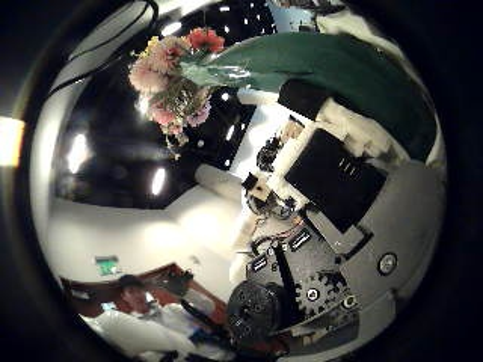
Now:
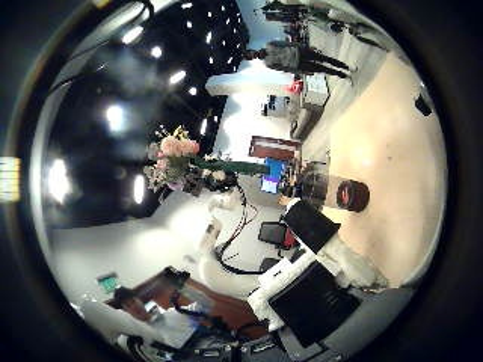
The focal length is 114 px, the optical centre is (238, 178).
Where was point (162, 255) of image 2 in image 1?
[167, 250]
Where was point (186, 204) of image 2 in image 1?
[201, 205]
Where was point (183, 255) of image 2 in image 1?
[189, 255]
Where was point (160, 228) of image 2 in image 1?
[171, 222]
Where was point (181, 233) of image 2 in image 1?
[191, 232]
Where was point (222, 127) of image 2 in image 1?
[247, 137]
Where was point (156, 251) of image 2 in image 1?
[162, 244]
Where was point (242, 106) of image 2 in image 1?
[268, 117]
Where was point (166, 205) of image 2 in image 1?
[181, 202]
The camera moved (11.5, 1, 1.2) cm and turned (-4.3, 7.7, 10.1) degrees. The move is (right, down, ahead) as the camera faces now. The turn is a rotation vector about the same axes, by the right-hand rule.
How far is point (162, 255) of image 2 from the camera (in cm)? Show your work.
Same point in image 1: (167, 250)
Lens distortion: too large to triangulate
Depth by eye ≈ 140.3 cm
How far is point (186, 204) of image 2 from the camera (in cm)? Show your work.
Same point in image 1: (201, 205)
Lens distortion: small
With the camera's turn undone = (201, 205) rotated by (4.3, -7.7, -10.1) degrees = (189, 205)
Disparity in x = 189 - 186 = 3 px, too small to triangulate
Depth by eye ≈ 282.3 cm
